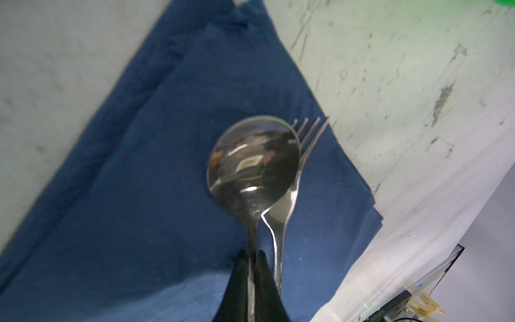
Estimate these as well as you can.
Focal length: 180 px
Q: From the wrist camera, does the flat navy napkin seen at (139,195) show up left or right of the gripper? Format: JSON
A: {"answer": "left"}
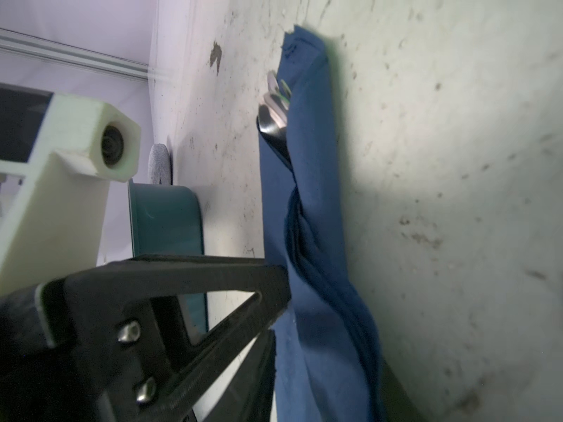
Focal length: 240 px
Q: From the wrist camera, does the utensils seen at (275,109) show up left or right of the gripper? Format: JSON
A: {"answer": "left"}
